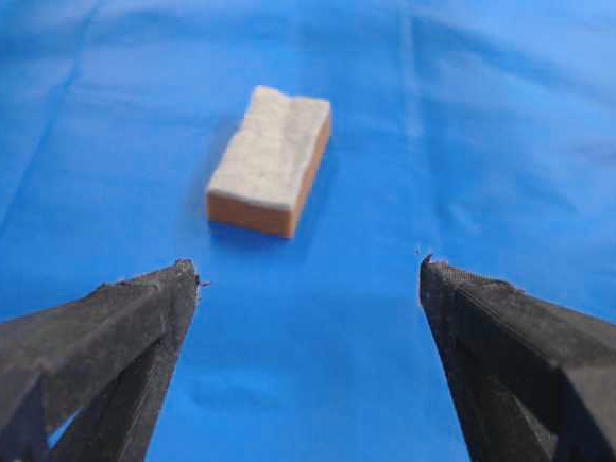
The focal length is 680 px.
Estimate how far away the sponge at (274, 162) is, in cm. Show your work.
Actual size ~ 6.1 cm
Endpoints: (228, 145), (314, 177)
Size in pixels = sqrt((314 - 228)**2 + (177 - 145)**2) = 92 px
Distance from the camera = focal length * actual size / size in pixels = 680 * 6.1 / 92 = 45.1 cm
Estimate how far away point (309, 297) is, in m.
0.40
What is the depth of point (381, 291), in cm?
40.8
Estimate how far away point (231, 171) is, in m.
0.42
